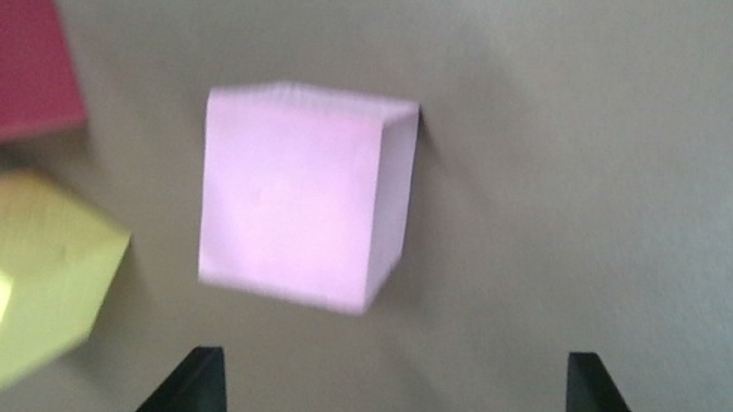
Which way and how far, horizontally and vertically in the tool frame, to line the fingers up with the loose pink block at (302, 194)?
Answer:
3.2 centimeters to the left / 5.0 centimeters up
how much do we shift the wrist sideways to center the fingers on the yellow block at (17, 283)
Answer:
14.3 centimeters to the left
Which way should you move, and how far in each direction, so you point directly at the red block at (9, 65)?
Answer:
15.9 centimeters to the left / 9.5 centimeters up
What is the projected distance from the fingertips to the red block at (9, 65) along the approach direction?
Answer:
7.3 centimeters
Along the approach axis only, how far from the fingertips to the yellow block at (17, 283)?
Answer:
4.9 centimeters
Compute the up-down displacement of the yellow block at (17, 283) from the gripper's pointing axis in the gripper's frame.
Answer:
1.3 centimeters up
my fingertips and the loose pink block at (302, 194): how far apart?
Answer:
6.5 centimeters
